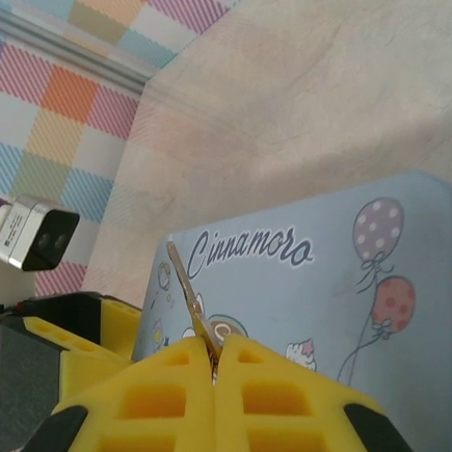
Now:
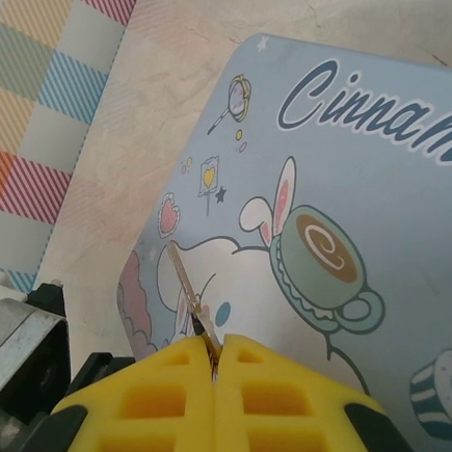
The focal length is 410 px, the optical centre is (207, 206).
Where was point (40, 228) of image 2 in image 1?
hidden
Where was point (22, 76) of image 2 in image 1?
[45, 190]
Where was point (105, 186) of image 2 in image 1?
[107, 280]
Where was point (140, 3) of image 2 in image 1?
[134, 127]
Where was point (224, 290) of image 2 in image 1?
hidden
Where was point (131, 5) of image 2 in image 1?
[130, 123]
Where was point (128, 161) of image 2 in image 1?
[122, 261]
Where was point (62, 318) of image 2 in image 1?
moved
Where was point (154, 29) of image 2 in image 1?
[141, 152]
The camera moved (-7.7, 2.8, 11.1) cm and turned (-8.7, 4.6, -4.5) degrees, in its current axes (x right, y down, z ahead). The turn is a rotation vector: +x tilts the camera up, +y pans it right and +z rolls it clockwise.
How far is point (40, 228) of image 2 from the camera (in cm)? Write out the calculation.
Match in image 1: hidden, so can't triangulate
Estimated depth ≈ 65.9 cm
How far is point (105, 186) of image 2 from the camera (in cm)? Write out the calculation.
Match in image 1: (107, 280)
Lens distortion: small
With the camera's turn undone = (107, 280) rotated by (8.7, -4.6, 4.5) degrees = (70, 209)
Shift in x = 70 − 105 = -35 px
Pixels from centre = 70 − 207 = -137 px
Depth = (focal length × move right − pixels from centre × move ahead) / shift = (410 × (-7.7) − (-137) × 11.1) / (-35) = (-3157 − (-1520.7)) / (-35) = -1636.3 / (-35) = 46.8 cm
